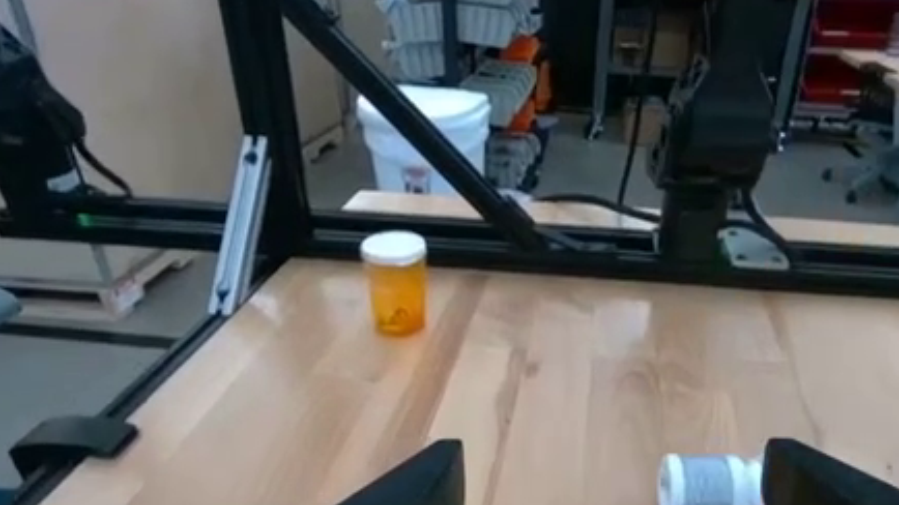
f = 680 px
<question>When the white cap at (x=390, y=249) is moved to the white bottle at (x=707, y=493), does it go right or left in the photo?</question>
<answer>Right.</answer>
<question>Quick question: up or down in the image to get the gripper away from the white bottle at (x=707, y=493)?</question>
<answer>Up.</answer>
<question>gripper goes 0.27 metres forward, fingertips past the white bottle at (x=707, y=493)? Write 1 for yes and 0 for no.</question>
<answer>1</answer>
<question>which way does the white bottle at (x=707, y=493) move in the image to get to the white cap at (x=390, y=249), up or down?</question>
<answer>Up.</answer>
